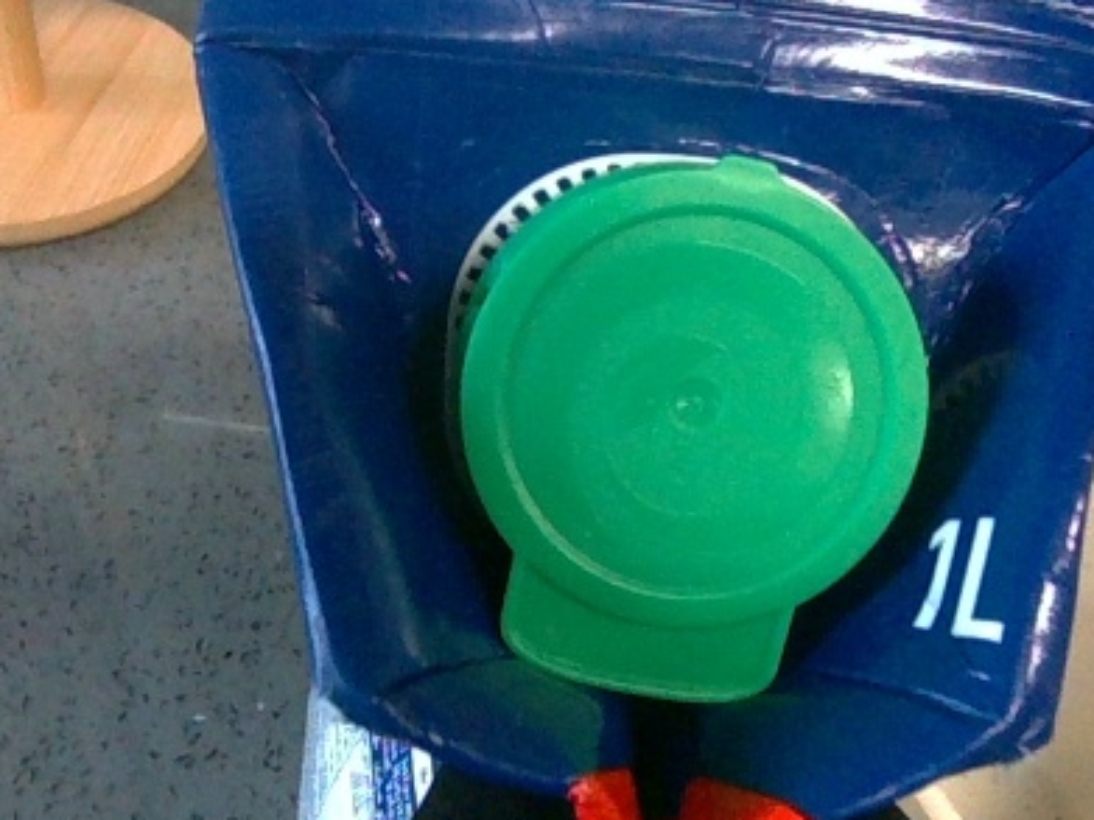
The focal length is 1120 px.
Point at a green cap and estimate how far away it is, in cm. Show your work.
Position in the image: (695, 365)
Edges: (693, 163), (693, 698)
Apparent size = 698 - 163 = 535 px
Physical size ≈ 3.4 cm
Depth = focal length × physical size / apparent size = 1120 × 3.4 / 535 = 7.1 cm
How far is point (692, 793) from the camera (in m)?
0.070
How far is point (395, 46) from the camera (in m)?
0.074
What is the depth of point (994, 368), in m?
0.075
